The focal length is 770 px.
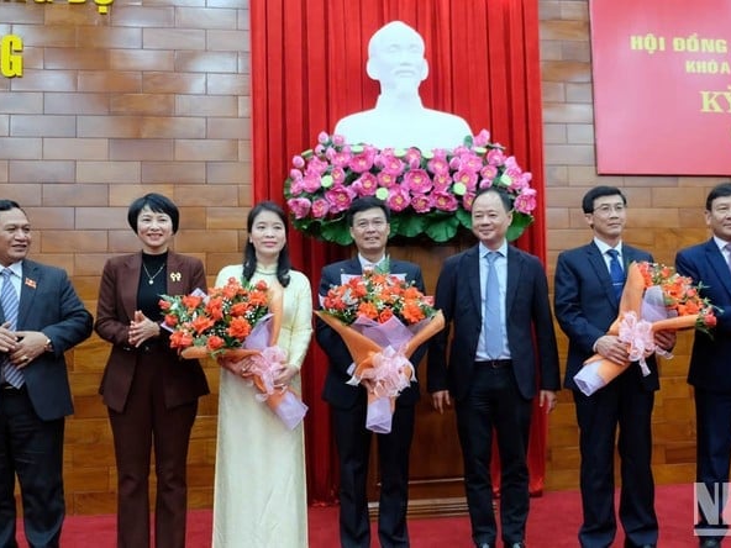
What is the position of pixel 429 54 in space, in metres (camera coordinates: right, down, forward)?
(0.36, -1.23, 4.29)

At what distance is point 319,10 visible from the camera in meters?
4.24

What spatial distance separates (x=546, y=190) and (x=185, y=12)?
2.21m

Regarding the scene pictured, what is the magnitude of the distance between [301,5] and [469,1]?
3.11 feet

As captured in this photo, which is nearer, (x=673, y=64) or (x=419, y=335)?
(x=419, y=335)

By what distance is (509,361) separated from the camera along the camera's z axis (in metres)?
2.85

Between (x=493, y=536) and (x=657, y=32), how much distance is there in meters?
3.09

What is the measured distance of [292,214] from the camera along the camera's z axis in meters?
3.86

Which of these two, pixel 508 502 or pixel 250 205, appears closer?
pixel 508 502

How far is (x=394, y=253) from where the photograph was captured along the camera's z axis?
3.45 m

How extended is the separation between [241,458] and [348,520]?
46 cm

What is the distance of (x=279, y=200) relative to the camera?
412cm

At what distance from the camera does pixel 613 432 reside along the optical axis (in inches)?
112

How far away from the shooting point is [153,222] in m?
2.84

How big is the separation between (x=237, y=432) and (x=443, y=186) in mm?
1368

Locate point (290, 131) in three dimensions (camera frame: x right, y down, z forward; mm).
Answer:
(-400, -769, 4162)

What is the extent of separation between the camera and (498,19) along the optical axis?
432 cm

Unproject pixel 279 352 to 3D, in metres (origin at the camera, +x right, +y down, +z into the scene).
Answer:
(-0.29, 0.26, 2.61)

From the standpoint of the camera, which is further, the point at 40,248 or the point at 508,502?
the point at 40,248

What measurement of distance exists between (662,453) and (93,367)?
315cm

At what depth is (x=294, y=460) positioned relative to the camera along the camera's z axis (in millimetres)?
2732
